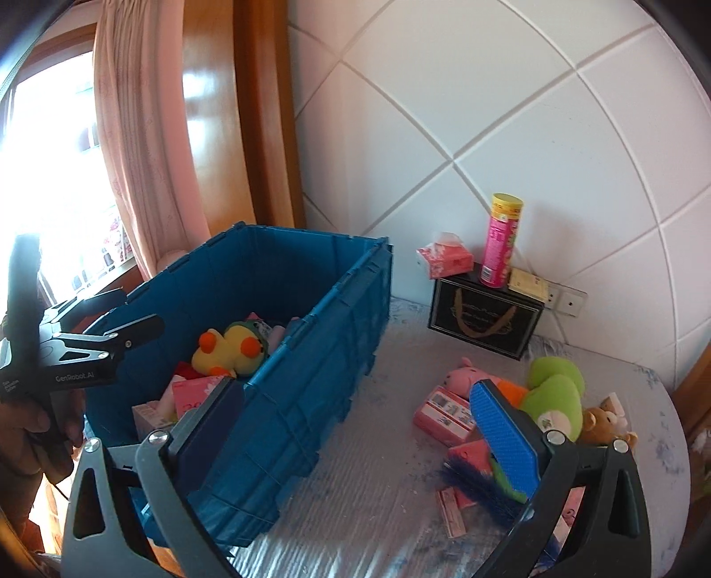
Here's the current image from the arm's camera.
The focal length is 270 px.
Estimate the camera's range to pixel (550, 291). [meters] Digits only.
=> 0.600
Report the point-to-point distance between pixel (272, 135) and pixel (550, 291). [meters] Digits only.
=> 0.872
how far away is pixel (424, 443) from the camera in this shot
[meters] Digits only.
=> 0.478
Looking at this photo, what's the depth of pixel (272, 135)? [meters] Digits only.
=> 0.634
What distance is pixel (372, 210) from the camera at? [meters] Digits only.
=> 0.759
